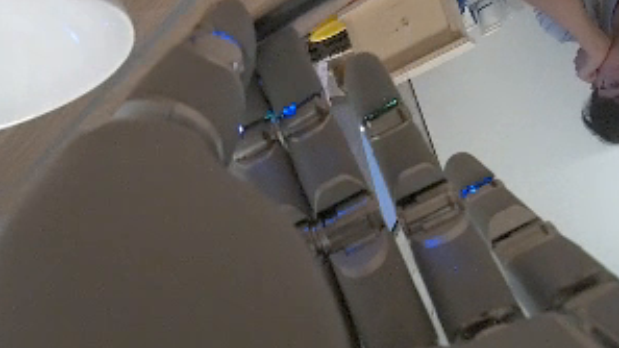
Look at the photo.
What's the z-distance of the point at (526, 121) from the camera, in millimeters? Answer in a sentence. The estimated depth of the point at (526, 121) from the camera is 2131 millimeters.
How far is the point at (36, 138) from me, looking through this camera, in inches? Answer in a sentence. From where the picture was taken, the point at (36, 138) is about 20.7 inches away.
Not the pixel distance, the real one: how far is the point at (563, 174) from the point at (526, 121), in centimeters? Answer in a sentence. The estimated distance from the point at (526, 121) to the point at (563, 174) is 26.2 centimeters.
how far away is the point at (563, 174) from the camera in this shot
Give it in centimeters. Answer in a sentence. The estimated depth of the point at (563, 174) from the camera is 209.2 centimeters.
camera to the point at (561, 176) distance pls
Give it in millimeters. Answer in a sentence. The point at (561, 176) lies at roughly 2099 millimeters from the camera.
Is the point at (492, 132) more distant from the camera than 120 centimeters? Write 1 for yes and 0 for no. 1
